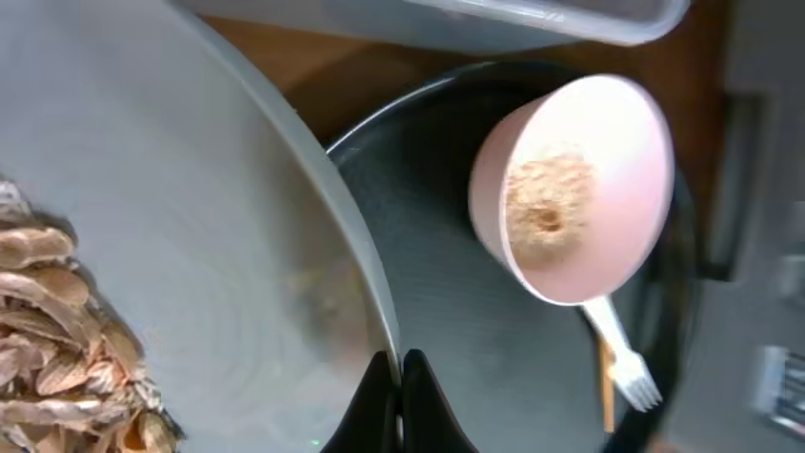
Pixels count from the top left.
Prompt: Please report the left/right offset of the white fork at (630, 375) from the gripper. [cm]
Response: right by 17.7

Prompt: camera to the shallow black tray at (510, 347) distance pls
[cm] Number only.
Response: 27.3

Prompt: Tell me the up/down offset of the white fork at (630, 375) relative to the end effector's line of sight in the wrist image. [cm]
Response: down by 17.0

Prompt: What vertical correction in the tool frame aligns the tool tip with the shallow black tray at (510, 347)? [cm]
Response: down by 12.0

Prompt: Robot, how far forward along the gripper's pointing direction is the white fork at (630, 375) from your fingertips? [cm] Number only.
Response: 16.4

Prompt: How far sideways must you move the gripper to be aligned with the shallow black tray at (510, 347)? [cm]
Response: right by 7.1

